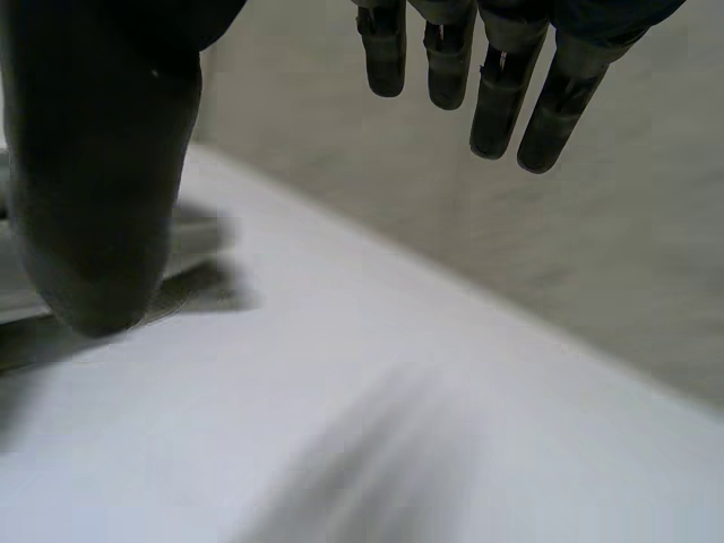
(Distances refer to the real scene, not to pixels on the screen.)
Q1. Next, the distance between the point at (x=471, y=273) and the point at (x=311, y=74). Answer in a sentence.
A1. The vector from the point at (x=471, y=273) to the point at (x=311, y=74) has a length of 17.4 inches.

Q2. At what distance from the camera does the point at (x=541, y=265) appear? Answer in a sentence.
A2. Measured from the camera, the point at (x=541, y=265) is 25.8 inches away.

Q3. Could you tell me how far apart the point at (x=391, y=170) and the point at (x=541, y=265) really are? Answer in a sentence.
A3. As the crow flies, the point at (x=391, y=170) to the point at (x=541, y=265) is 11.0 inches.

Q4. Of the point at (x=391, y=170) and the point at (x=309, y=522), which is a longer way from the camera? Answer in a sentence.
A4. Ranking the point at (x=391, y=170) and the point at (x=309, y=522) by depth, the farther comes out as the point at (x=391, y=170).

